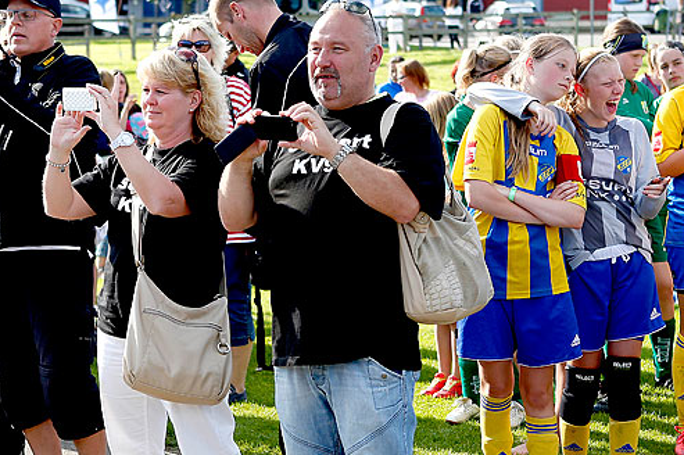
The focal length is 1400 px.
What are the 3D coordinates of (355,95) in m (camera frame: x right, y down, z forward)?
(0.05, -0.43, 4.62)

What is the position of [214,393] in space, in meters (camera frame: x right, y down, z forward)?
(-0.47, 0.61, 5.11)

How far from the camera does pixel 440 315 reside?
14.9ft

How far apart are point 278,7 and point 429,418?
2.68m

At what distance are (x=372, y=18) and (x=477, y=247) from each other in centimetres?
85

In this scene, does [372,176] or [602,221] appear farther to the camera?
[602,221]

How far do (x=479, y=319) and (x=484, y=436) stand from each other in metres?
0.53

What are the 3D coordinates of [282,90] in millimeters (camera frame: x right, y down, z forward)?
(-261, -597, 6185)

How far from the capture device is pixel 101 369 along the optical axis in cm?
547

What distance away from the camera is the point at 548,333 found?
19.4 ft

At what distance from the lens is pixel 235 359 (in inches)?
317

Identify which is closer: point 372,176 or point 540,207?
point 372,176

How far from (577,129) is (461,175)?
676 mm

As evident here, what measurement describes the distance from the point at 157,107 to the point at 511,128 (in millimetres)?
1602

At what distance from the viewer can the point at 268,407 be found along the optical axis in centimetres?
847

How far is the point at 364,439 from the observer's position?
4569 millimetres

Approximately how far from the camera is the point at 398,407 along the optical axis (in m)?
4.62

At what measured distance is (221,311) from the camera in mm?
5204

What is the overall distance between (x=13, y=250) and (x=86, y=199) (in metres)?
0.99

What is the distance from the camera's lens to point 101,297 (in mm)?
5501

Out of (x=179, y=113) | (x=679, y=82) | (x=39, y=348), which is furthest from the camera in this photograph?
(x=679, y=82)

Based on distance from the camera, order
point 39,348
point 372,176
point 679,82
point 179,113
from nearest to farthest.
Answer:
point 372,176
point 179,113
point 39,348
point 679,82

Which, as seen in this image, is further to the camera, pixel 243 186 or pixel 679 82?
pixel 679 82
